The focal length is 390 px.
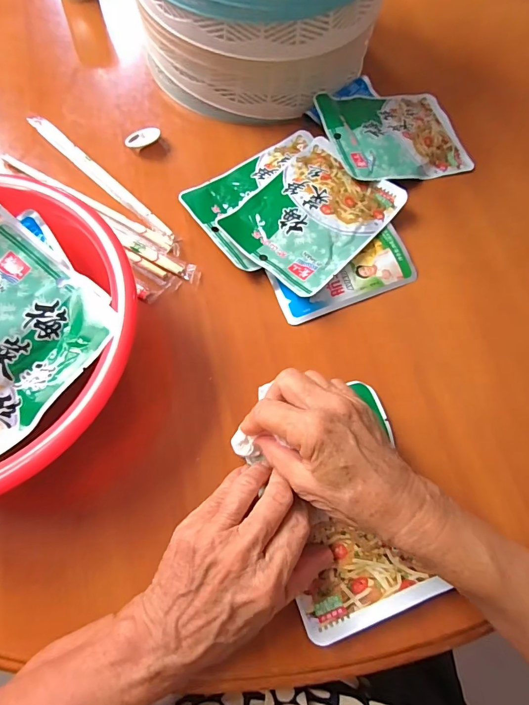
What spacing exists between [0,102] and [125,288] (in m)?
0.329

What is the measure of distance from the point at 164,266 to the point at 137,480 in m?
0.179

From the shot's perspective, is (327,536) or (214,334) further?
(214,334)

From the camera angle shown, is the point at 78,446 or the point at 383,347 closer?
the point at 78,446

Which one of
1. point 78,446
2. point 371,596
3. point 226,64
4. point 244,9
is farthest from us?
point 226,64

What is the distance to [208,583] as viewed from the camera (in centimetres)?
22.3

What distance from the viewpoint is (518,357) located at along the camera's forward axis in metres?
0.331

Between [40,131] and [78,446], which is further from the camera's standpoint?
[40,131]

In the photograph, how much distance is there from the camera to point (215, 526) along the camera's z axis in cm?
23.4

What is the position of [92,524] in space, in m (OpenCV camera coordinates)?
(-0.122, 0.122, 0.278)

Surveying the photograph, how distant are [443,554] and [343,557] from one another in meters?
0.073

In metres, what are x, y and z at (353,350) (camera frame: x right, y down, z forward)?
(0.074, -0.002, 0.327)

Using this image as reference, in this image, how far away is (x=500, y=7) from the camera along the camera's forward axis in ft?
1.730

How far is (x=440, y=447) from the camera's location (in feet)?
0.997

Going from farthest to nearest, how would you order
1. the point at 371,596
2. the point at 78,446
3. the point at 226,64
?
1. the point at 226,64
2. the point at 78,446
3. the point at 371,596

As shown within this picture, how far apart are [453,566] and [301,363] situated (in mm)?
170

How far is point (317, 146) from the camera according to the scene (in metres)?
0.388

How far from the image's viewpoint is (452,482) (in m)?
0.295

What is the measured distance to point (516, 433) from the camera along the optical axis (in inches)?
12.16

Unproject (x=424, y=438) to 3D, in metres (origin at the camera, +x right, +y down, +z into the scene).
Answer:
(0.125, 0.067, 0.305)

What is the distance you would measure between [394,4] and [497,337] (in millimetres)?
492

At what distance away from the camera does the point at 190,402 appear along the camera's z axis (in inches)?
12.15

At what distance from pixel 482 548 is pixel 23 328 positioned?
0.993 ft
